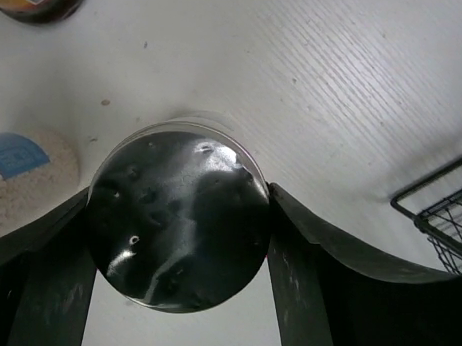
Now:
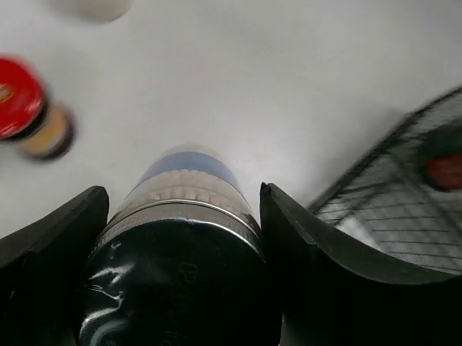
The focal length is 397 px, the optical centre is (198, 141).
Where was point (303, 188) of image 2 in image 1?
[451, 129]
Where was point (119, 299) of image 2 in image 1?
moved
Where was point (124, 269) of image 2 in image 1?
moved
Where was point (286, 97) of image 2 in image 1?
out of view
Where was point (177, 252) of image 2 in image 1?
moved
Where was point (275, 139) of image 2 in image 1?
[426, 38]
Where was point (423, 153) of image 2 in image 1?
out of view
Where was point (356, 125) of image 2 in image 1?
out of view
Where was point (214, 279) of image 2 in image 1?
moved
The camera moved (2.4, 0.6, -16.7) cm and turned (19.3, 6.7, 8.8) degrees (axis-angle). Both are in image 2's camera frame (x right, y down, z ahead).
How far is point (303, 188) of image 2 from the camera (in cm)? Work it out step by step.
In image 1: (451, 129)
Lens distortion: small
Without the rotation = (451, 129) rotated by (-19.3, -6.7, -8.8) degrees = (402, 228)
Parallax in x = 402 - 303 = 99 px
Pixels from centre = 402 - 198 = 204 px
Depth = (focal length * move right - pixels from centre * move ahead) / parallax = (397 * 2.4 - 204 * (-16.7)) / 99 = (952.8 - (-3406.8)) / 99 = 4359.6 / 99 = 44.0 cm
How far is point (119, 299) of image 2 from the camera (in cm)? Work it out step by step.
In image 1: it moved, so can't triangulate
Depth by eye ≈ 9.5 cm
